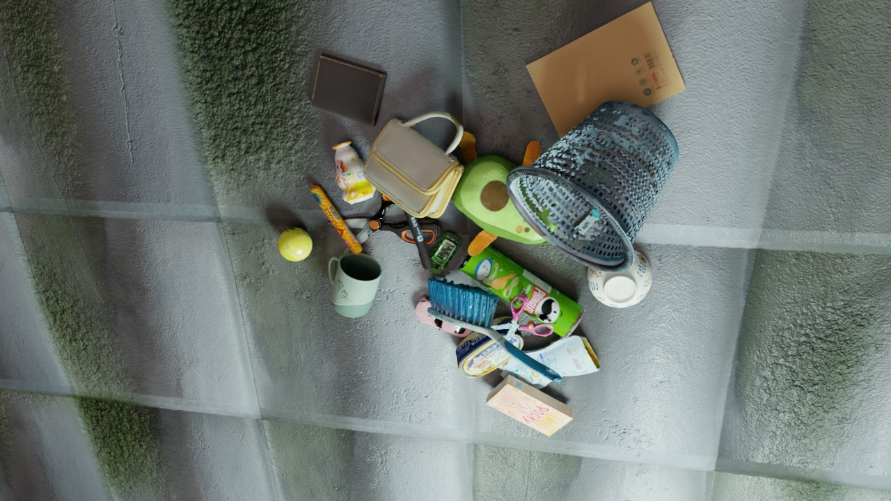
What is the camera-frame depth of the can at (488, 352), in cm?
124.1
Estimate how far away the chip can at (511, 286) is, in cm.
117.2
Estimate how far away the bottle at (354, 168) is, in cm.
114.8
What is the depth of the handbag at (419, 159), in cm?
107.6
